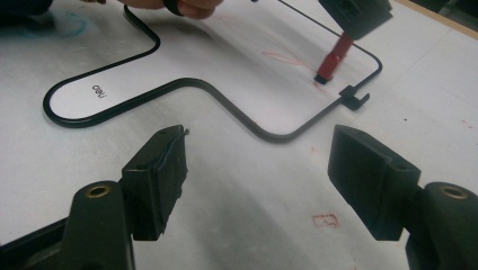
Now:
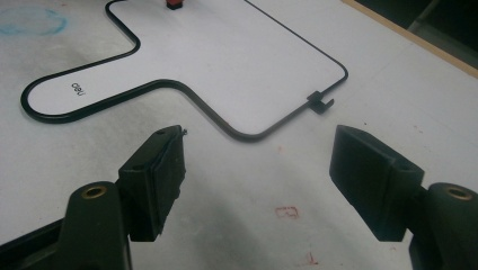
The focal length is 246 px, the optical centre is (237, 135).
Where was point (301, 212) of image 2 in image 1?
[341, 220]
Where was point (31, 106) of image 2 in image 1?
[53, 110]
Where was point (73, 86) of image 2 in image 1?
[94, 88]
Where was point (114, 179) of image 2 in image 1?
hidden
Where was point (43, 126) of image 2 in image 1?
[65, 131]
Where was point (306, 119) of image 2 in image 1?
[339, 117]
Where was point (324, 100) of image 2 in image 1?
[357, 95]
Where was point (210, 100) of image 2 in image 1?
[235, 99]
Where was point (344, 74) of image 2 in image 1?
[378, 66]
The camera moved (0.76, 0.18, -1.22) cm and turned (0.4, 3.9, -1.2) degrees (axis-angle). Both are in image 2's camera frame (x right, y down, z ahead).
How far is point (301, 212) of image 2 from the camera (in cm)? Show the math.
Match in image 1: (341, 220)
Lens distortion: small
Corrected for the turn = (341, 220) rotated by (-0.4, -3.9, 1.2) degrees = (320, 222)
Shift in x = 320 − 301 = 19 px
Pixels from centre = 320 − 237 = 83 px
Depth = (focal length × move right − pixels from centre × move ahead) / shift = (246 × 0.76 − 83 × (-1.22)) / 19 = (186.96 − (-101.26)) / 19 = 288.22 / 19 = 15.2 cm
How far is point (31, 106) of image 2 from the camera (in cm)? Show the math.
Match in image 1: (53, 110)
Lens distortion: small
Corrected for the turn = (53, 110) rotated by (-0.4, -3.9, 1.2) degrees = (26, 106)
Shift in x = 26 − 31 = -5 px, too small to triangulate
Estimated depth ≈ 14.6 cm
